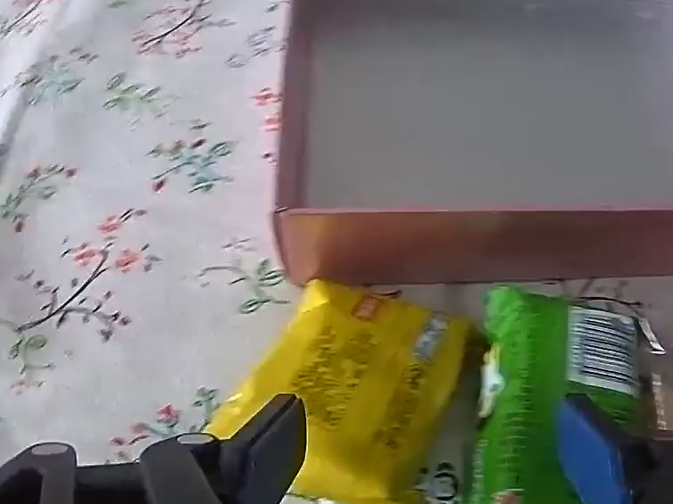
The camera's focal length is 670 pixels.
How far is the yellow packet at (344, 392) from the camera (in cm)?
19.4
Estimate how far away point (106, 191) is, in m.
0.26
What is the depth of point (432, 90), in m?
0.30
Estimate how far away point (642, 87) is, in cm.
32.0
